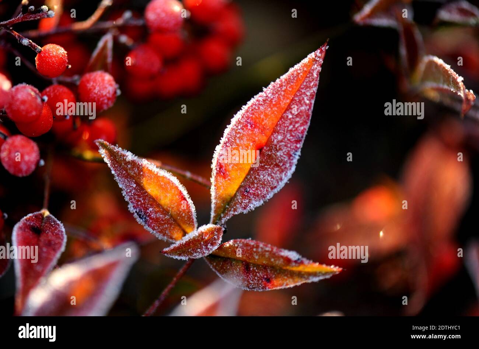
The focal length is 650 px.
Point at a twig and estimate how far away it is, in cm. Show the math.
Position in the image: (48, 178)
Endpoints: (45, 209), (51, 146)
Size in pixels = sqrt((51 - 45)^2 + (209 - 146)^2) = 63 px
Actual size: about 1.3 cm
Distance = focal length * actual size / size in pixels = 650 * 1.3 / 63 = 13.4 cm
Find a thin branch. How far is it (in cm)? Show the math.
Position in the image: (168, 288)
Endpoints: (146, 316), (192, 258)
Size in pixels = sqrt((192 - 146)^2 + (316 - 258)^2) = 74 px
Actual size: about 1.5 cm
Distance = focal length * actual size / size in pixels = 650 * 1.5 / 74 = 13.2 cm
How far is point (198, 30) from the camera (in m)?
0.18
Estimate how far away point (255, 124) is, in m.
0.12
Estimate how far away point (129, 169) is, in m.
0.12
